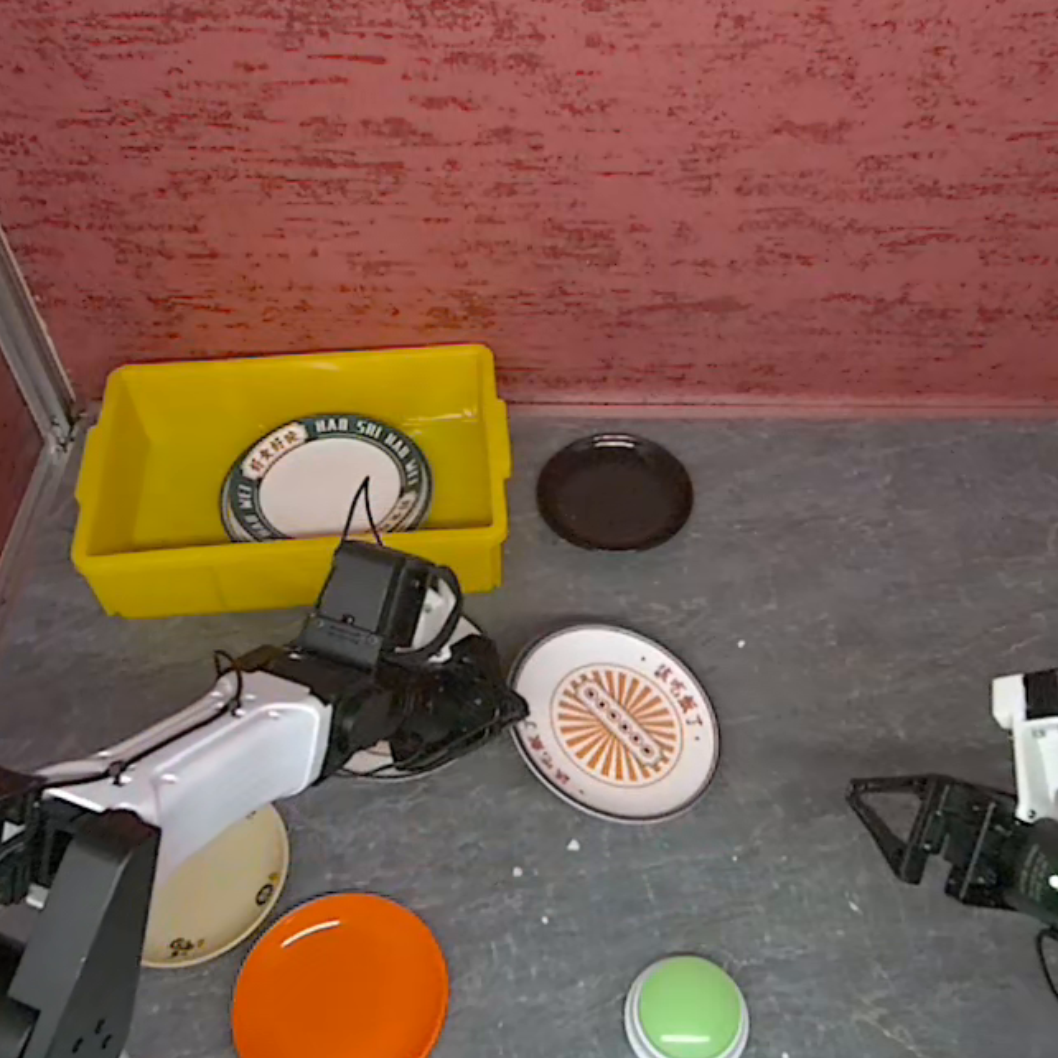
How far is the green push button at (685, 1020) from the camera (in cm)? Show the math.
Edges: (620, 1020), (750, 1020)
Actual span ≈ 9.1 cm
Span in pixels = 750 - 620 = 130 px
Focal length ≈ 1190 px
Distance = focal length × actual span / span in pixels = 1190 × 9.1 / 130 = 83.3 cm
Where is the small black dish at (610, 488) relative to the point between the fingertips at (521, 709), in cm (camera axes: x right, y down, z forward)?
7.6, -17.9, 24.1
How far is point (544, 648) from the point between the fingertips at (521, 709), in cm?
6.0
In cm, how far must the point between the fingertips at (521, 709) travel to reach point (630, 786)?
10.4
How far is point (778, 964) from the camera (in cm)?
88.4
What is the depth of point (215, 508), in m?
1.138
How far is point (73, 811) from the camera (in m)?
0.501
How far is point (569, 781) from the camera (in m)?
0.906
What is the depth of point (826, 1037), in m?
0.847
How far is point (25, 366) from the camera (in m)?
1.205
